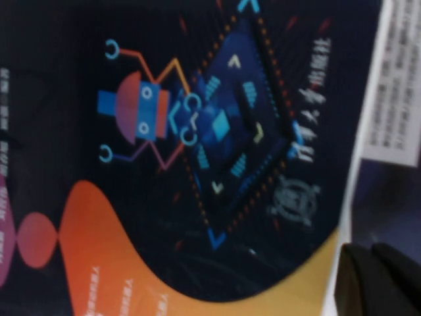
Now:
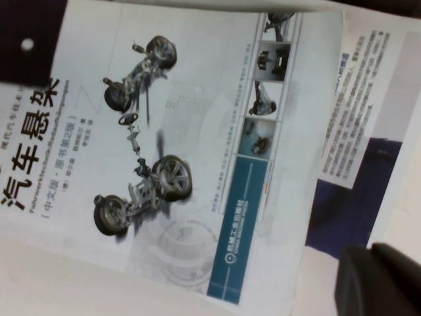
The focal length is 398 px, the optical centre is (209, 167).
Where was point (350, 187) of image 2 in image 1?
[412, 164]
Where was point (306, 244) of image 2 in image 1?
hidden
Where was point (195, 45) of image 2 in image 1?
out of view
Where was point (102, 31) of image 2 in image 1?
out of view
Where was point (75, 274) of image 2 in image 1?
out of view
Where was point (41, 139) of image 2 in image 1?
out of view
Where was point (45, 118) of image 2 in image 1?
out of view
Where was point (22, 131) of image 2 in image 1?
out of view
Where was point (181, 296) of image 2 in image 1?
out of view
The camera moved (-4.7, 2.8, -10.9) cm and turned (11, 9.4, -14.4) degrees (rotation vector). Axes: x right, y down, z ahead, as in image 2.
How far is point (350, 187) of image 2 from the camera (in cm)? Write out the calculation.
Match in image 1: (412, 164)
Lens distortion: small
Corrected for the turn = (412, 164) rotated by (-11, -9.4, 14.4) degrees = (326, 279)
Shift in y = 279 − 187 = 92 px
Pixels from centre = 279 − 167 = 112 px
Depth = (focal length × move down − pixels from centre × move ahead) ÷ shift = (398 × 2.8 − 112 × (-10.9)) ÷ 92 = (1114.4 − (-1220.8)) ÷ 92 = 2335.2 ÷ 92 = 25.4 cm
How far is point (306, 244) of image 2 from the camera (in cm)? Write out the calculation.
Match in image 1: hidden, so can't triangulate
Estimated depth ≈ 25.9 cm
